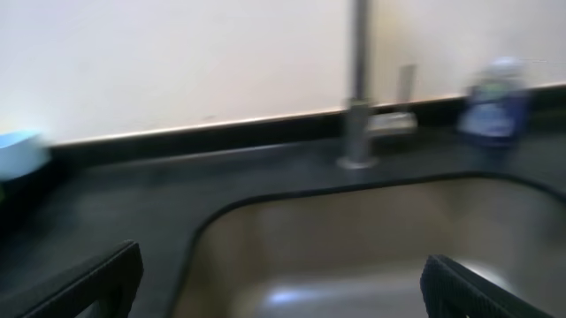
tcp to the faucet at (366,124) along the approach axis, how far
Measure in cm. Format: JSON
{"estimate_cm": 30.8}
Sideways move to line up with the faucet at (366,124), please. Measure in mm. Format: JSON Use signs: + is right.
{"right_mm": 111}
